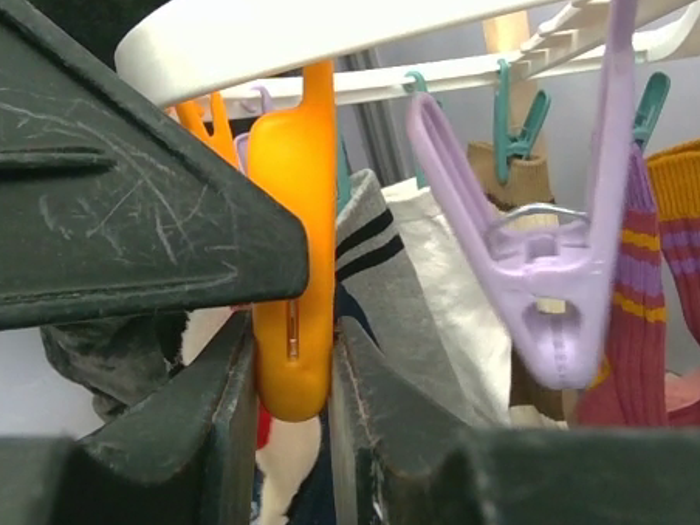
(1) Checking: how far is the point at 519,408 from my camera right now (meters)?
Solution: Approximately 0.483 m.
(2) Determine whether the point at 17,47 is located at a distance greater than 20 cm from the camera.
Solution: No.
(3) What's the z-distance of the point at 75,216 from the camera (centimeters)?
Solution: Approximately 9.7 cm.
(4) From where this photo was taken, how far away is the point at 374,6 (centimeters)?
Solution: Approximately 8.8 cm.
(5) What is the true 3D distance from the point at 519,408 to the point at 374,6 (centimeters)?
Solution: Approximately 43.3 cm.
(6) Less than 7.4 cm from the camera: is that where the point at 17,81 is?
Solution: No.
